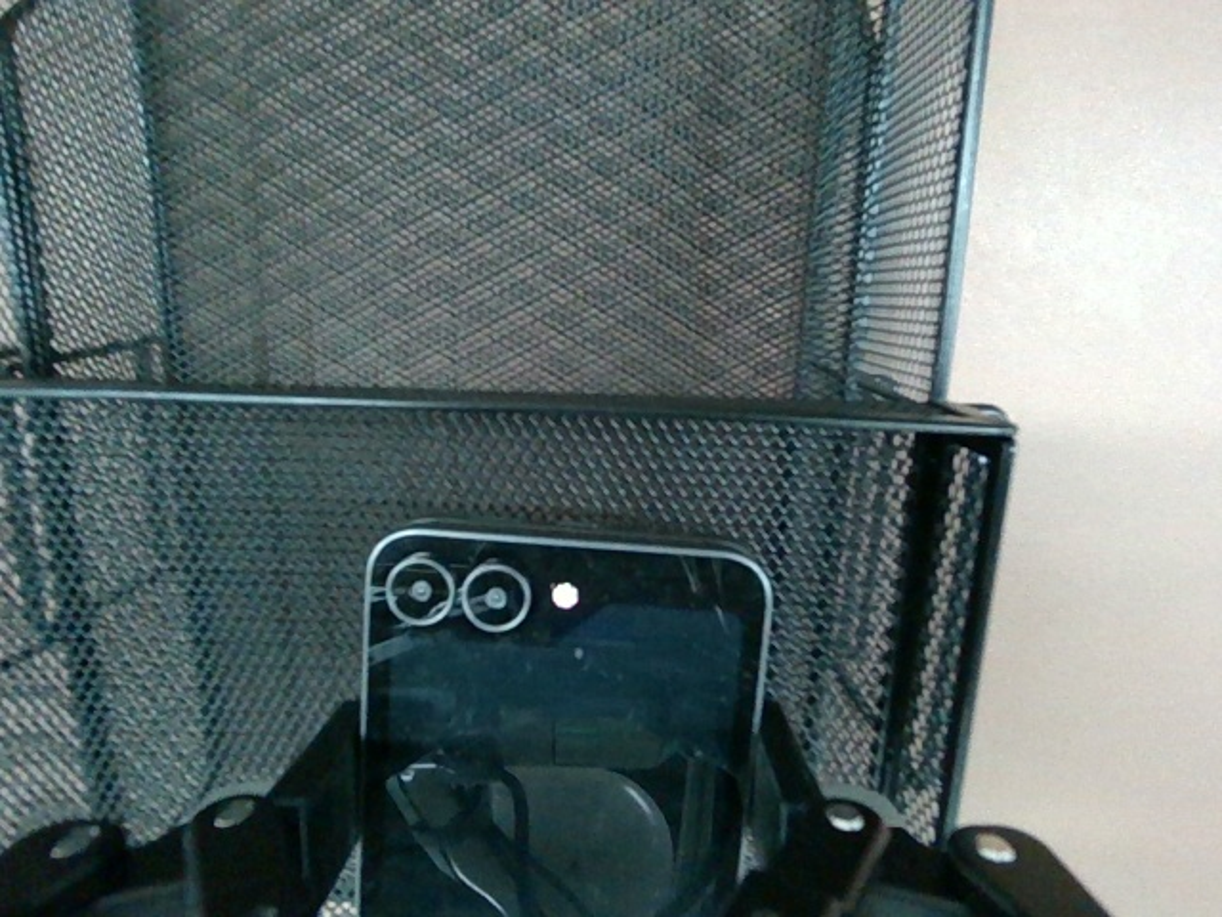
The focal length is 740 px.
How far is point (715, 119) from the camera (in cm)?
25.9
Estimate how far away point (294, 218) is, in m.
0.265
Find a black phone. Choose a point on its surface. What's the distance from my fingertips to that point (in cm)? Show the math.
Where the fingertips would meet: at (567, 730), depth ≈ 16.4 cm
Black phone: at (562, 698), depth ≈ 13.6 cm
Forward = object depth - fingertip depth = 13.6 - 16.4 = -2.8 cm
Right of the fingertips ≈ 0.1 cm
Down from the fingertips ≈ -1.6 cm
Straight-line distance = sqrt(forward^2 + right^2 + down^2) = sqrt((-2.8)^2 + 0.1^2 + (-1.6)^2) = 3.2 cm
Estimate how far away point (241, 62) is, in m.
0.253
